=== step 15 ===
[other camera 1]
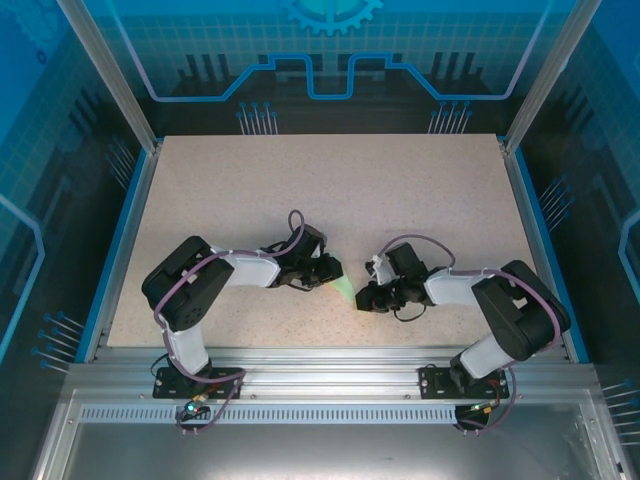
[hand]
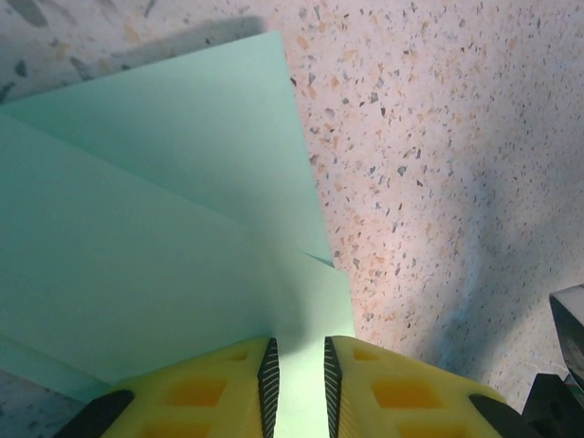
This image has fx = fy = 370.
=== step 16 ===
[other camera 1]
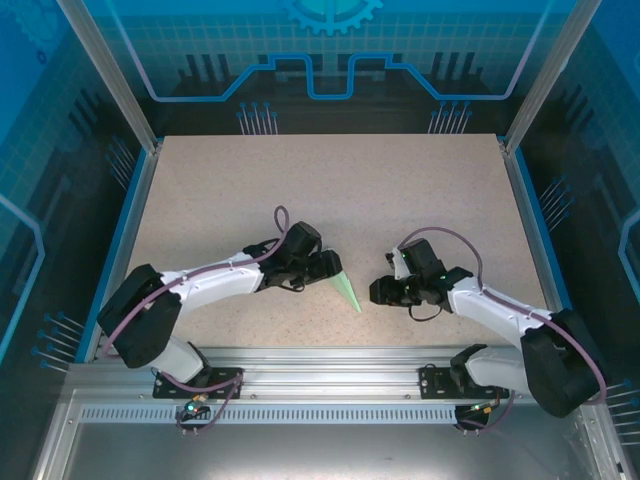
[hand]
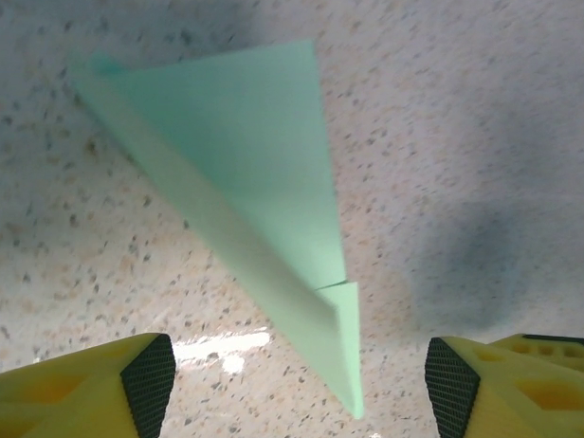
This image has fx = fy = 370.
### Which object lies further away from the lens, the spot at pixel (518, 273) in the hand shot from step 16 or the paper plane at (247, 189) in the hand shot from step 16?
spot at pixel (518, 273) in the hand shot from step 16

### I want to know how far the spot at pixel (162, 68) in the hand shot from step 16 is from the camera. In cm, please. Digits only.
13.1

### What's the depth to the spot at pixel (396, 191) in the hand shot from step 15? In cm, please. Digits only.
11.7

